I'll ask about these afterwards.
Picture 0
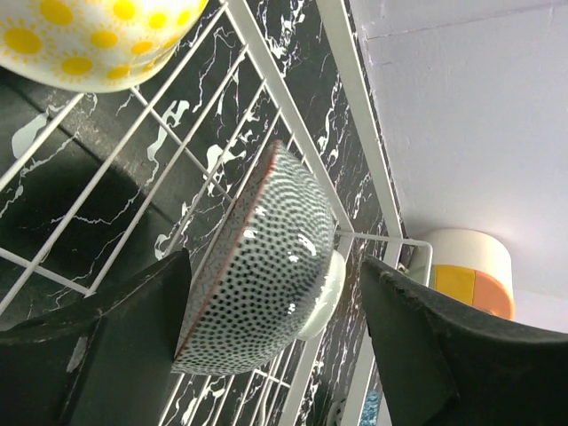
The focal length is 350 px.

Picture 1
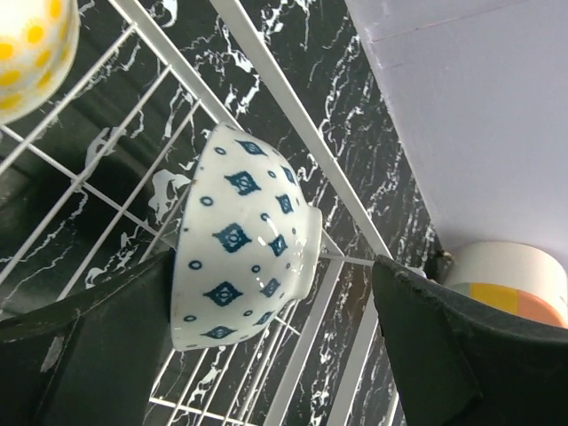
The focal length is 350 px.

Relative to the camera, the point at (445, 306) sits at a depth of 3.4in.
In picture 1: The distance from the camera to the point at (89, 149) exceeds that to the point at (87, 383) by 5.2in.
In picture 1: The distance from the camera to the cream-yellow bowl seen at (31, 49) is 4.7in.
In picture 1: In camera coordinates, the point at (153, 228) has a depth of 9.8in.
